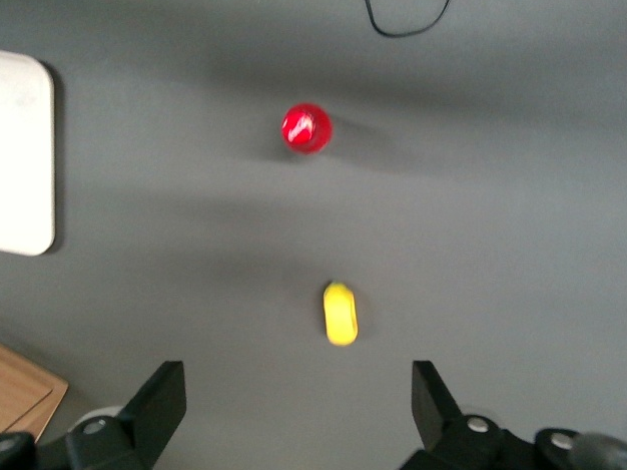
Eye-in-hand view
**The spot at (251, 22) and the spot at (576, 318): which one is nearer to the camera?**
The spot at (251, 22)

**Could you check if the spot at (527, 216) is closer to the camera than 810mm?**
Yes

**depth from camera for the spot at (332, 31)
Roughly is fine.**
467mm

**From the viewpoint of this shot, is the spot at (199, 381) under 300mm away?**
No

